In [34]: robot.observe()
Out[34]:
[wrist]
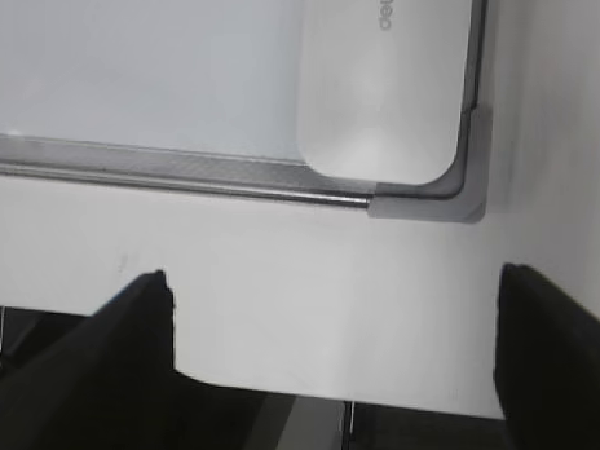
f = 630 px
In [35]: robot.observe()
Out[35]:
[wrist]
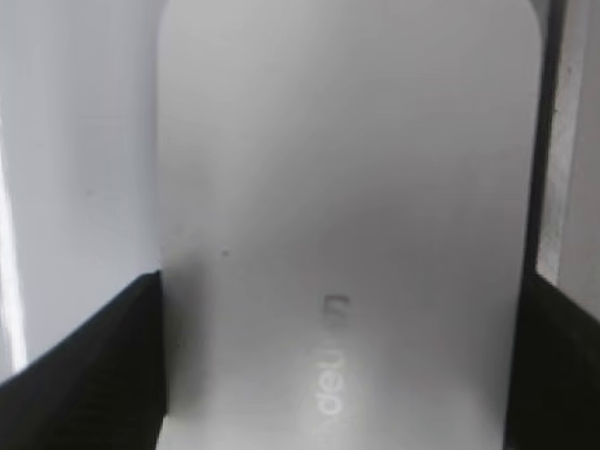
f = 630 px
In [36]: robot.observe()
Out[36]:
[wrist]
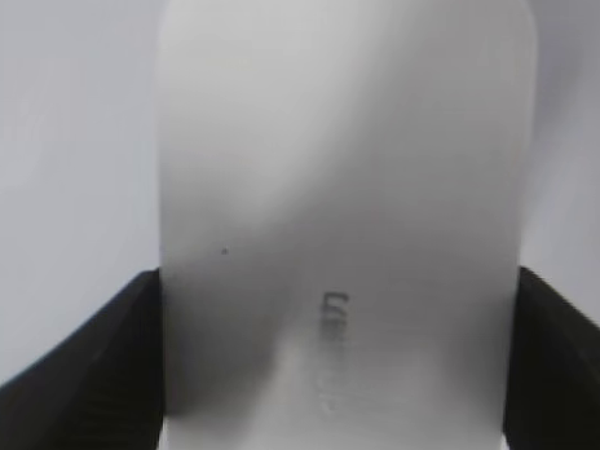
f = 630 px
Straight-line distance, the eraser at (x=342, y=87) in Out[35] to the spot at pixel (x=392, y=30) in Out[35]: 12 mm.
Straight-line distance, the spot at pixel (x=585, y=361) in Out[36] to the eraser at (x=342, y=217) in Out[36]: 41 mm.
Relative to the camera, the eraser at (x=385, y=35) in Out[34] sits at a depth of 229 mm.
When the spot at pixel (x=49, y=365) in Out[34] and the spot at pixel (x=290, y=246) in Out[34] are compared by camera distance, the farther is the spot at pixel (x=290, y=246) in Out[34].
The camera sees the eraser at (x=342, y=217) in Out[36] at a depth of 103 mm.
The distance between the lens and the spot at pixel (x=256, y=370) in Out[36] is 110 mm.
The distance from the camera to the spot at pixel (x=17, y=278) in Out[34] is 305 mm.
